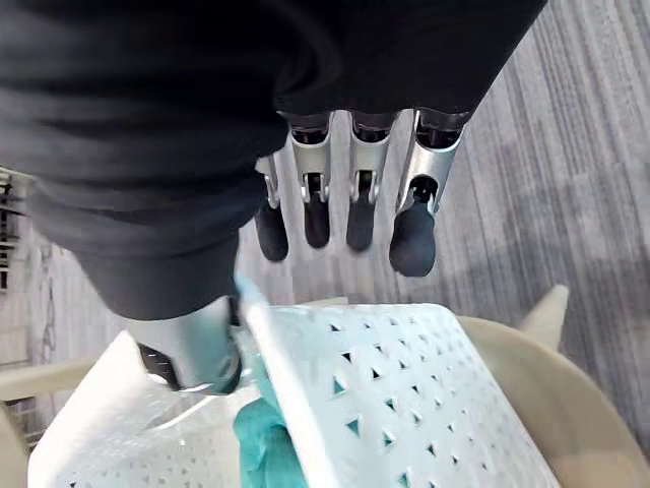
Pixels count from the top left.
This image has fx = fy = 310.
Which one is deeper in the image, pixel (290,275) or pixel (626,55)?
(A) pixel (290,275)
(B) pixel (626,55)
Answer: A
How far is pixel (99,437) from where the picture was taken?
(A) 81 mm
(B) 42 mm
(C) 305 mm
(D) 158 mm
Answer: D
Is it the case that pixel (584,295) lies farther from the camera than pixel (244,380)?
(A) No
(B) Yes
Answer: B
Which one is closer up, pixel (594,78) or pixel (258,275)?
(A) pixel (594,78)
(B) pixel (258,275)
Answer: A
